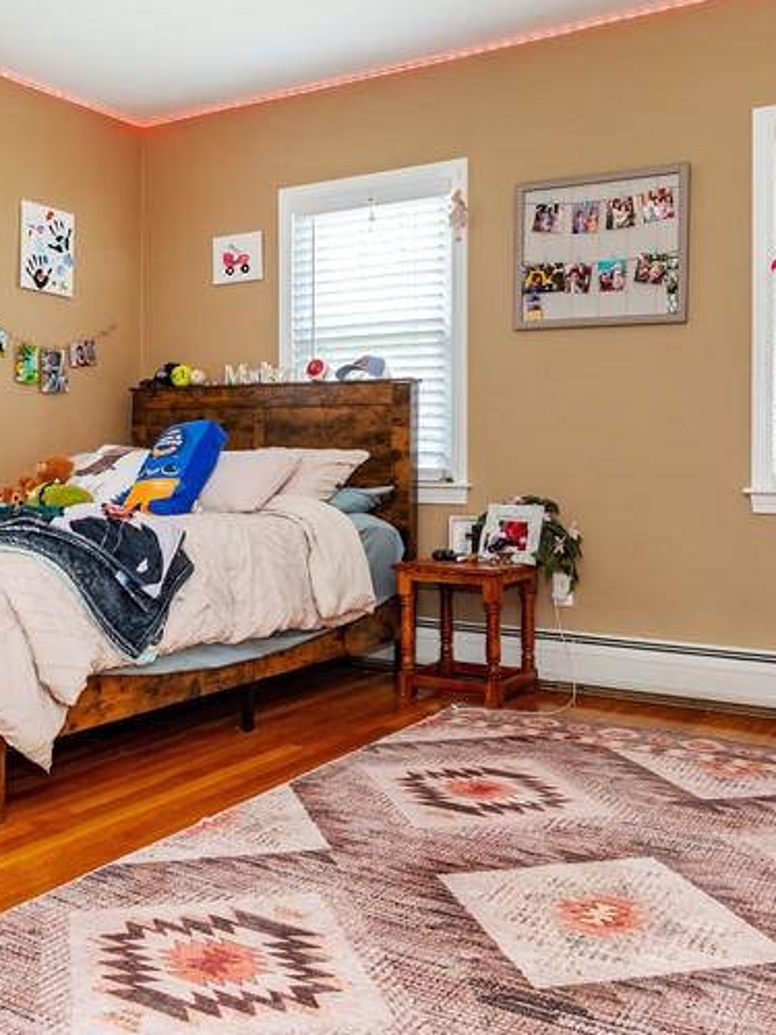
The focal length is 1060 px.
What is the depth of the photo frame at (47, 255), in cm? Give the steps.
Endpoints: (48, 205), (46, 294)
Real size ≈ 37.6 cm
Size in pixels = √((48 − 46)² + (294 − 205)²) = 89 px
Depth = focal length × real size / size in pixels = 1060 × 37.6 / 89 = 447.8 cm
